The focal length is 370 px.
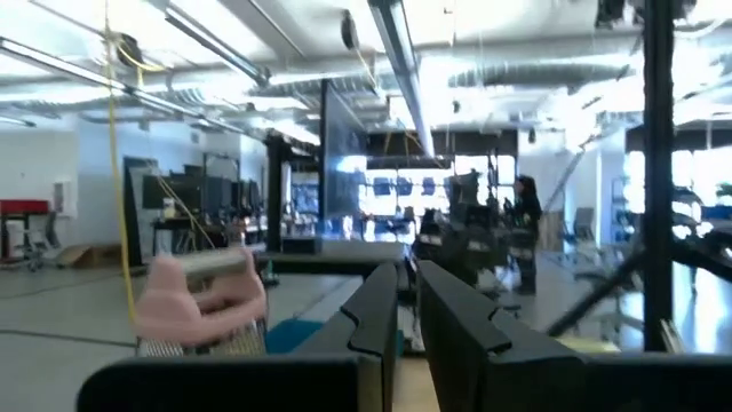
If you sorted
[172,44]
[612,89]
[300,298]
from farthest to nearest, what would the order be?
1. [612,89]
2. [172,44]
3. [300,298]

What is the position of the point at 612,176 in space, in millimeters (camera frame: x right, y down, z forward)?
(2883, -389, 4349)

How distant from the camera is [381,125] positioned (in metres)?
4.71

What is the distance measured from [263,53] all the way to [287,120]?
126.2 cm

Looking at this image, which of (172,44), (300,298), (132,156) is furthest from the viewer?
(132,156)

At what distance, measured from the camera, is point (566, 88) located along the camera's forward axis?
13.888 ft

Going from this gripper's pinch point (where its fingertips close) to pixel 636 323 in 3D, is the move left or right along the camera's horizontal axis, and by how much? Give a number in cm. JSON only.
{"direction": "right", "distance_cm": 51.6}

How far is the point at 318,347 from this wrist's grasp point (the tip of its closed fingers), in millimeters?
52

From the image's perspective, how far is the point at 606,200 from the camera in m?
4.36

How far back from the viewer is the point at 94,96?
4.50 m

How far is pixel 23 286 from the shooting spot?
4.08 meters

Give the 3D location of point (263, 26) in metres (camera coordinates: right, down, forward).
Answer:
(-0.991, -1.717, 3.459)

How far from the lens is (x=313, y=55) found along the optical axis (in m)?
3.98

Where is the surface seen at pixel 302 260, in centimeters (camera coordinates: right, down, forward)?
(-22.3, 17.0, 124.5)

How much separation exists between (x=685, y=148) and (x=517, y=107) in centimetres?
182.8

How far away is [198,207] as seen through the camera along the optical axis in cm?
447.0

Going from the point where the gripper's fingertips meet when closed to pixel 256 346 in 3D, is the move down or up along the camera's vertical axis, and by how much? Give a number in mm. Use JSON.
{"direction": "down", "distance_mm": 116}

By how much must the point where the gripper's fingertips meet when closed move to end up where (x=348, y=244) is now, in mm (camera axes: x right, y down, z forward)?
(-95, 123, 1415)

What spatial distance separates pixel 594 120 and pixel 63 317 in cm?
596.5

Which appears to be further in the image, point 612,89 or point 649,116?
point 612,89

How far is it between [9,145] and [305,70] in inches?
158.34

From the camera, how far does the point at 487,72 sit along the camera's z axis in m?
3.86

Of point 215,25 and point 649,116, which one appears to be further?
point 215,25

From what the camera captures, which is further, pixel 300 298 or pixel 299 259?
pixel 300 298

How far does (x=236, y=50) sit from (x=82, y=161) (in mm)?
2897

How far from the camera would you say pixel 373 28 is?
351.2 centimetres

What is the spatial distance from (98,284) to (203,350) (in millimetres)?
5170
